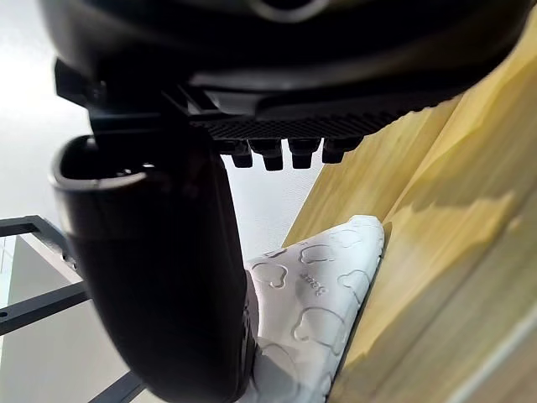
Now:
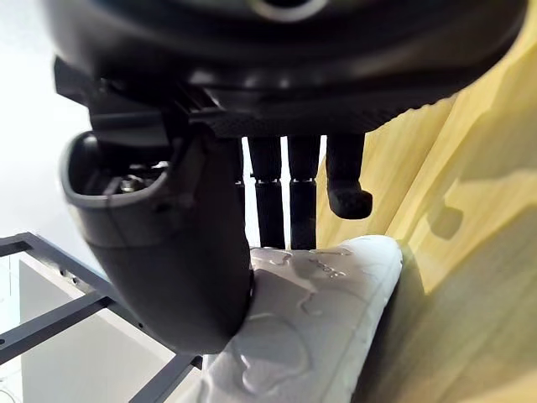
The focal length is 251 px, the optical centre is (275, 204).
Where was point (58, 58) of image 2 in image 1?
on the gripper
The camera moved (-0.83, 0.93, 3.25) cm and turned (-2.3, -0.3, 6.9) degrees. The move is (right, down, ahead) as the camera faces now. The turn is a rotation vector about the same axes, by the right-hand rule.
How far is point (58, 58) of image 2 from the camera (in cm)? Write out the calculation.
Match in image 1: it moves with the camera, so can't triangulate
Depth ≈ 4.5 cm
